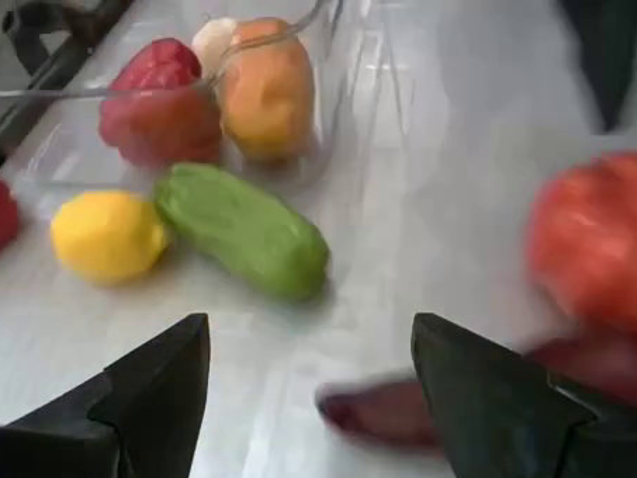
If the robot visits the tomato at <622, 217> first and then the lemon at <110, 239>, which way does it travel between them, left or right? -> left
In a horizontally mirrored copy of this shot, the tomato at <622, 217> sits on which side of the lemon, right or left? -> left
